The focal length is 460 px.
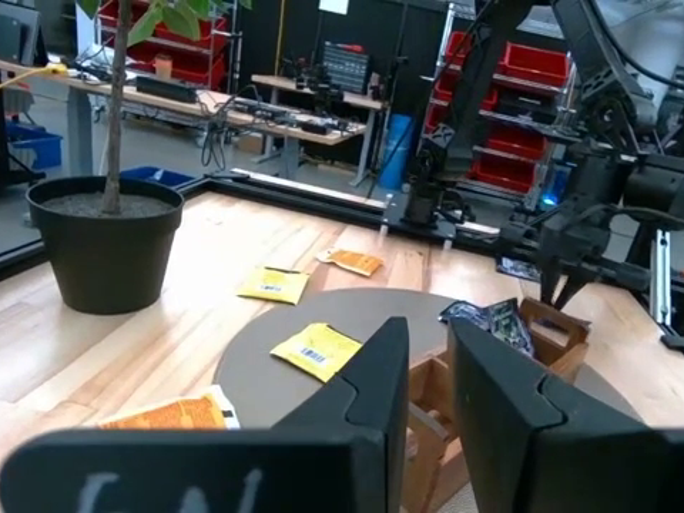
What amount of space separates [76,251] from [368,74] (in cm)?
360.2

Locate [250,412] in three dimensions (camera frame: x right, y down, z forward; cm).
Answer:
(-6.6, 11.3, 34.1)

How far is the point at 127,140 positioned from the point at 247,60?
1194 mm

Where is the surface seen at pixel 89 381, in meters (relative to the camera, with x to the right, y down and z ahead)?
(-0.182, 0.091, 0.350)

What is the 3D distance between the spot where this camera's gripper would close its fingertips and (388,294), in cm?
45.1

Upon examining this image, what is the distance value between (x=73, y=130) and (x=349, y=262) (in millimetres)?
2637

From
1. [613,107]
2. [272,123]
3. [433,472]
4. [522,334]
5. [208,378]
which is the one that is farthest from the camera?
[272,123]

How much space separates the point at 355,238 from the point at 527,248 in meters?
0.284

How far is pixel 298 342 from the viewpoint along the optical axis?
42.4 cm

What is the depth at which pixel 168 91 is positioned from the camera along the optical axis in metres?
2.202

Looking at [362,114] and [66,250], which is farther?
[362,114]

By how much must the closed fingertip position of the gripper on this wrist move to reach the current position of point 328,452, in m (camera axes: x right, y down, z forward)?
(-0.022, -0.006, -0.074)

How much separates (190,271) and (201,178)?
322 mm

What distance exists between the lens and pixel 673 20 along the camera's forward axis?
152.33 inches

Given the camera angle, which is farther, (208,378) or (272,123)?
(272,123)

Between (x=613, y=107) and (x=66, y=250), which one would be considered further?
(x=613, y=107)

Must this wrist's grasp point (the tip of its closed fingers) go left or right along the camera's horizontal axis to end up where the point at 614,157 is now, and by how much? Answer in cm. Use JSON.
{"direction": "right", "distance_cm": 28.5}

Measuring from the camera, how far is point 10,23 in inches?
88.60

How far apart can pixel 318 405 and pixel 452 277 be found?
23.47 inches

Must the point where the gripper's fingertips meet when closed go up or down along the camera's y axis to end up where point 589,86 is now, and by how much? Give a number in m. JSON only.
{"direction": "up", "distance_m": 0.220}

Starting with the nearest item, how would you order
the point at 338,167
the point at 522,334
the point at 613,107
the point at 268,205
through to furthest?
the point at 522,334 < the point at 613,107 < the point at 268,205 < the point at 338,167

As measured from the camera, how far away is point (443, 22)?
356.1 cm

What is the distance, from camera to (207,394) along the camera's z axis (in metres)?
0.342

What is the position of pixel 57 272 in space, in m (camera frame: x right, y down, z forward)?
(-0.240, 0.014, 0.414)

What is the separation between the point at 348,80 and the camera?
371.7 centimetres

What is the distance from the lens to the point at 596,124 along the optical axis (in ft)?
1.638

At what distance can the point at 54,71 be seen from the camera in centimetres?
219.3
